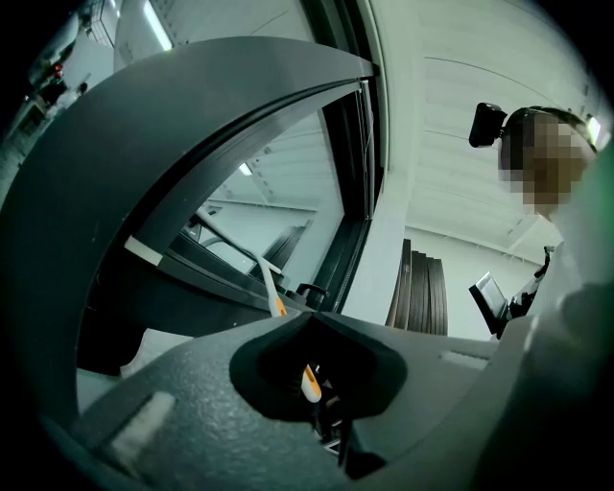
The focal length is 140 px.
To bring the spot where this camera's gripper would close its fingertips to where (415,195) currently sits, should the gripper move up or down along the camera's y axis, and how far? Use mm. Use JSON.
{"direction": "up", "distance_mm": 685}

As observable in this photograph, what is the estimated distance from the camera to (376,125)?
35.60 inches

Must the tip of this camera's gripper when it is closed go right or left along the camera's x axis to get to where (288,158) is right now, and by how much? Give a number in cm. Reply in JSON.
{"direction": "left", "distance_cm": 33.8}

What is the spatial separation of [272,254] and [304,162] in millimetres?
1459

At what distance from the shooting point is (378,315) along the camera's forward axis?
679 mm

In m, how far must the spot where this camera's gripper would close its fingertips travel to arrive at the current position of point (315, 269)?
0.77

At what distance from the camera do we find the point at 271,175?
250.5cm

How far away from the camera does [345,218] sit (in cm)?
100.8

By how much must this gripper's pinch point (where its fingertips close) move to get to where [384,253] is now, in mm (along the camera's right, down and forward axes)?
(455, 11, 736)

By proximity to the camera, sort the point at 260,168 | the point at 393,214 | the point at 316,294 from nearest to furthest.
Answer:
the point at 316,294
the point at 393,214
the point at 260,168

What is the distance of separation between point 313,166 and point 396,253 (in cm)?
170.9

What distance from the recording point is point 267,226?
110.40 inches

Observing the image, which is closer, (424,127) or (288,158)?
(424,127)

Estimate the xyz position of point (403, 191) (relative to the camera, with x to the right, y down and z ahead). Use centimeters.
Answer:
(79.0, -44.2, 106.6)

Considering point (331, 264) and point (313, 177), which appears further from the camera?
point (313, 177)

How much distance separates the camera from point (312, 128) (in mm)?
1458

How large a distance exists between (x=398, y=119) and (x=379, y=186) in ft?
1.92

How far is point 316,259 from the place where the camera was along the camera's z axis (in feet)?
3.00

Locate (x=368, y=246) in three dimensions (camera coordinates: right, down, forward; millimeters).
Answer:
(378, 23, 894)

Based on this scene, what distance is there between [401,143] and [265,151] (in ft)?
6.37

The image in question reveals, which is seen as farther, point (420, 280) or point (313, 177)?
point (313, 177)

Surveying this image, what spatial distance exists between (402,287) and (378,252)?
0.856ft

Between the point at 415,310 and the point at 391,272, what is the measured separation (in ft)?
1.05

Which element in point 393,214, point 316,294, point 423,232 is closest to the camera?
point 316,294

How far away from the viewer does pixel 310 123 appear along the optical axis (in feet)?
4.63

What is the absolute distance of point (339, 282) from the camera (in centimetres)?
77.9

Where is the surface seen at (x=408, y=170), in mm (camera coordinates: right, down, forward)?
(935, -699, 1141)
